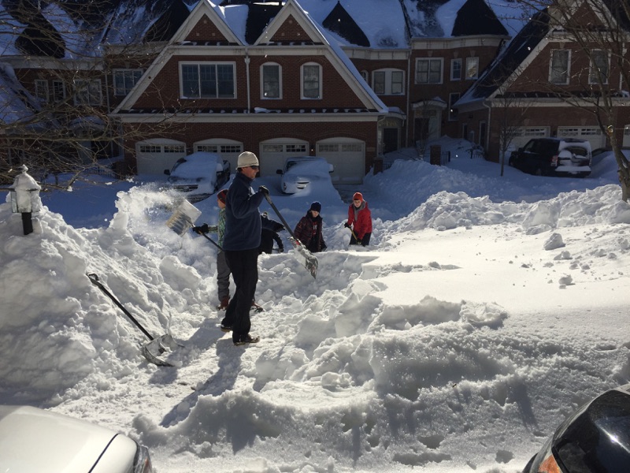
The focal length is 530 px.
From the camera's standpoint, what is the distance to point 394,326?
4.97 metres

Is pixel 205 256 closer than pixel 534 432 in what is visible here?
No

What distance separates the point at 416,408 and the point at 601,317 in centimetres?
200

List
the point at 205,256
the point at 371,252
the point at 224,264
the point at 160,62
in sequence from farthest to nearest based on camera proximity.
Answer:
the point at 160,62
the point at 205,256
the point at 371,252
the point at 224,264

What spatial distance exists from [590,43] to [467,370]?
19.8ft

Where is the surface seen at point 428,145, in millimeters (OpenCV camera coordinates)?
(7239, -5787, 33625)

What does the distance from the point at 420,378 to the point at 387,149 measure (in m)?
31.5

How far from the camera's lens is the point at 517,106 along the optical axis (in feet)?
86.5

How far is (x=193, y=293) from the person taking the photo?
7.90 meters

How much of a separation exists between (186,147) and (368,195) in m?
8.98

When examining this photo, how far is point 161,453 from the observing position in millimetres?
3836

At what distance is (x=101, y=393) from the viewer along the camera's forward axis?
4715mm

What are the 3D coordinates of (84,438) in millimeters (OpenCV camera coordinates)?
(-1178, 1033, 2703)

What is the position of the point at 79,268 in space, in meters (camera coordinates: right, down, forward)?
(-2.48, 0.34, 5.55)

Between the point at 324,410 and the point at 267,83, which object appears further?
the point at 267,83

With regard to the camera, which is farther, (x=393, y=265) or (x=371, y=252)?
(x=371, y=252)

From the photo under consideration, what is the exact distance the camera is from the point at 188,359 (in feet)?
18.8

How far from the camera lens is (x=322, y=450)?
149 inches

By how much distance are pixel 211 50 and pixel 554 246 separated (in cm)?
1997

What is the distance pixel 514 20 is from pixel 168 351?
33.1 metres

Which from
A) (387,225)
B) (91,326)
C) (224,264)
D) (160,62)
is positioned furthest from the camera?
(160,62)

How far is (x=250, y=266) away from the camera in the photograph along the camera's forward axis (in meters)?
5.97

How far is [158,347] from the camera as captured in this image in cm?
565
